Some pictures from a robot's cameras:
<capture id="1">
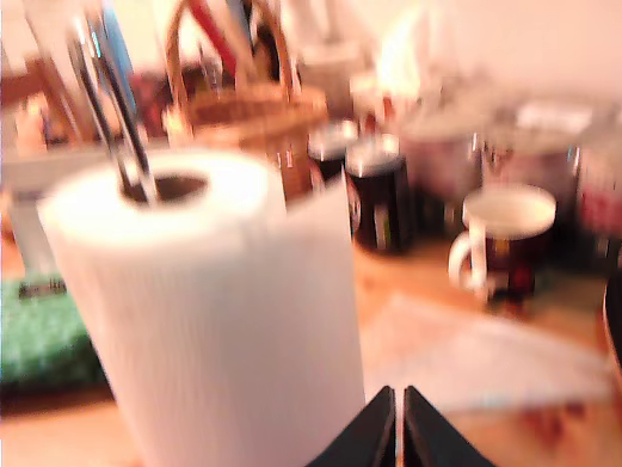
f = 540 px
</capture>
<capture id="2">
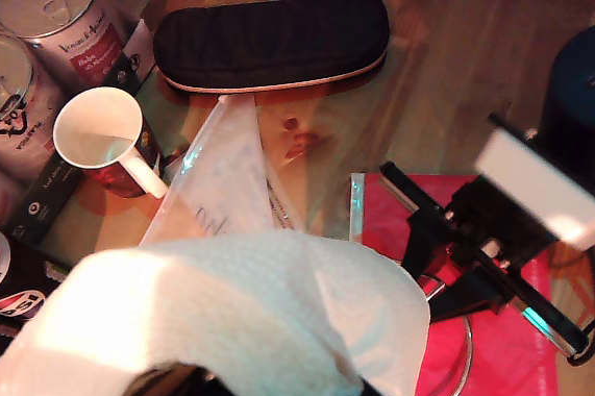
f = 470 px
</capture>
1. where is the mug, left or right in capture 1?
right
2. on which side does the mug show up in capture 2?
left
